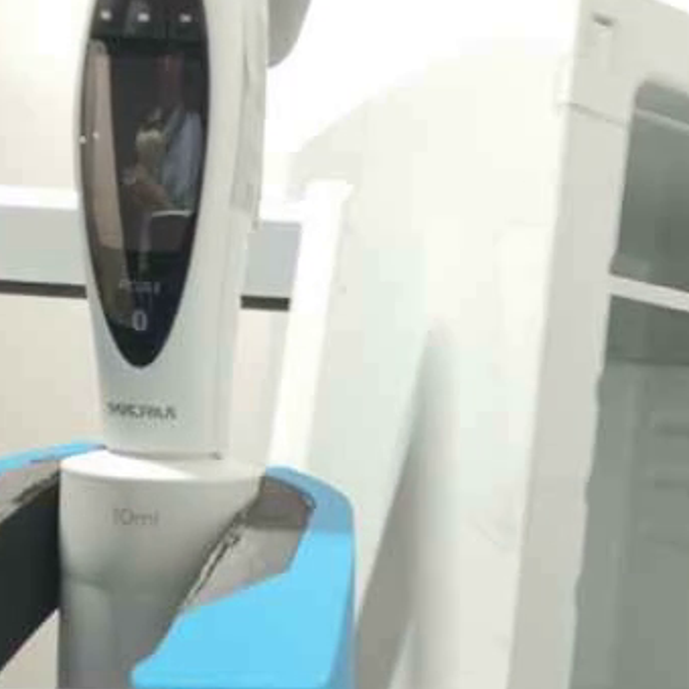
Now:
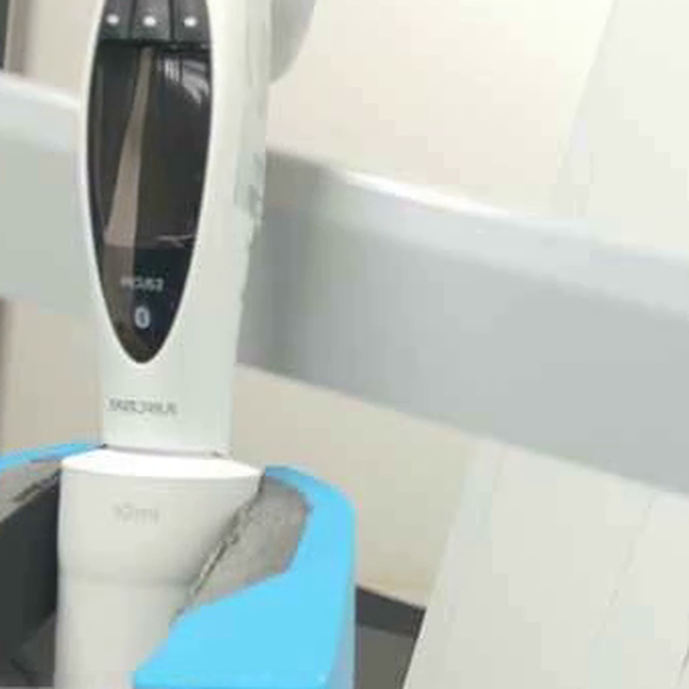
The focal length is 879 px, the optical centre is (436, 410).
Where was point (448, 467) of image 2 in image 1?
hidden
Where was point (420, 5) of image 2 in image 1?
hidden
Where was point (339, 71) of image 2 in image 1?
hidden
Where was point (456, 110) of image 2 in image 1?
hidden
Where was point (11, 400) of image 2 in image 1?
out of view
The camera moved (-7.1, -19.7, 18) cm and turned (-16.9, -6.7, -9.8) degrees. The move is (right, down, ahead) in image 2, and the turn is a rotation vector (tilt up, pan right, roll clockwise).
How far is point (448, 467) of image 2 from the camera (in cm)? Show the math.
Same point in image 1: hidden, so can't triangulate
Estimated depth ≈ 93.3 cm
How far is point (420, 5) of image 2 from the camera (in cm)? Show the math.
Same point in image 1: hidden, so can't triangulate
Estimated depth ≈ 90.1 cm
